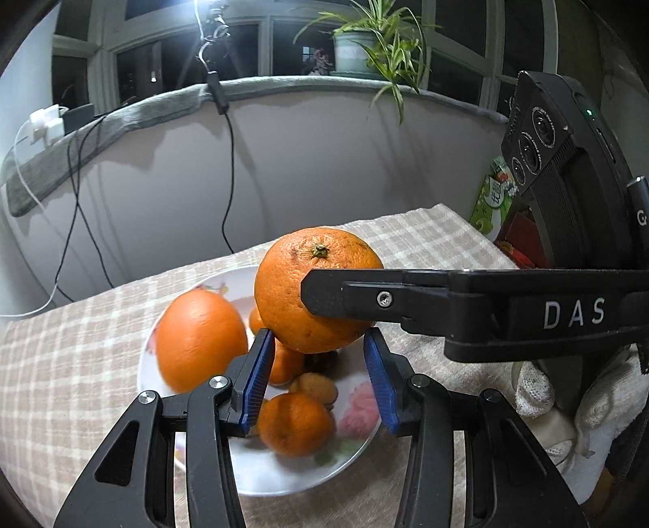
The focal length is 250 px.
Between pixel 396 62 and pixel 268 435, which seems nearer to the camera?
pixel 268 435

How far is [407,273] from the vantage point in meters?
0.073

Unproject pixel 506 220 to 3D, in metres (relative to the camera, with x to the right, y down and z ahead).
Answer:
(0.552, -0.148, 0.577)

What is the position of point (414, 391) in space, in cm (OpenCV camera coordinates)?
(3.1, 4.0, 7.1)

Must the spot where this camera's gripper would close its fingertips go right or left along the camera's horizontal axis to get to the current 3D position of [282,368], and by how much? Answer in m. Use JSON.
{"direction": "left", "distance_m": 0.023}

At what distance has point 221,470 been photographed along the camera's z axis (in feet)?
0.135

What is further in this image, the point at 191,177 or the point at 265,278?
the point at 191,177

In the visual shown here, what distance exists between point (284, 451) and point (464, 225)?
0.376 m

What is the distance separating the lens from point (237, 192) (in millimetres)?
390

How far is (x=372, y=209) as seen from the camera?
53.0cm

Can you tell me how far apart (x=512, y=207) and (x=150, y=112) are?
0.856 metres

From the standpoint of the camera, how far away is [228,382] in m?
0.075

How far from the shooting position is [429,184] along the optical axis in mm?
544

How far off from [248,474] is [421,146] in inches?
23.16

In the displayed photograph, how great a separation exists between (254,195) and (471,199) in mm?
633

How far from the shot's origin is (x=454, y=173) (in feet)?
1.803

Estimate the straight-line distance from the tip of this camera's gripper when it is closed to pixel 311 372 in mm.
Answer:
47

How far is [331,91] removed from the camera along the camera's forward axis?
12.92 inches

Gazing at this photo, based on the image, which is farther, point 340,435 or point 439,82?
point 439,82

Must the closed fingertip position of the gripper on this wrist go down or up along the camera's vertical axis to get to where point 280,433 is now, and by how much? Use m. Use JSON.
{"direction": "down", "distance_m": 0.047}

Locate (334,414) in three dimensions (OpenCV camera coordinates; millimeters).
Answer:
(9, 92, 141)

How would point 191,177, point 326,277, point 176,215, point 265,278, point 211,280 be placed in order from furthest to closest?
1. point 176,215
2. point 191,177
3. point 211,280
4. point 265,278
5. point 326,277

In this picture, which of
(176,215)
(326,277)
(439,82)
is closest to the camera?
(326,277)

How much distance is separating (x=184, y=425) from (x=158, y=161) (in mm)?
374

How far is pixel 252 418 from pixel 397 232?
301mm

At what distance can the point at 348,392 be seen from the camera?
0.151m

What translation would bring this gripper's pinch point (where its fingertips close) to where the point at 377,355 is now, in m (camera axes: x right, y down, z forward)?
(0.024, 0.000, -0.035)
